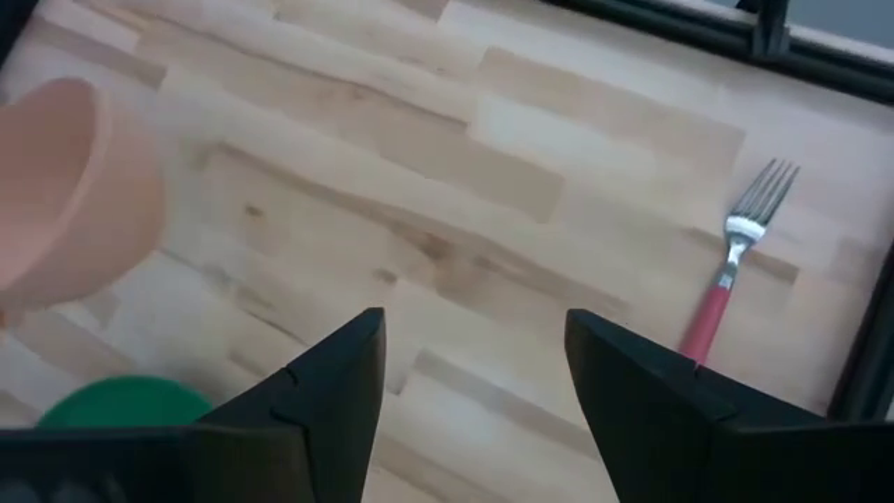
(1) How far should you strafe to line up with the plate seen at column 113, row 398?
Solution: Left: 30cm
(2) How far should you strafe to line up with the fork?
Solution: Right: 20cm
(3) How far must you still advance to be level with the plate?
Solution: About 22cm
(4) if the hand moves 50cm straight ahead, does it still fall short of the fork
Solution: No
(5) Vertically, in the gripper's view, how far is the plate from the jaws' center line?
Solution: Down: 20cm
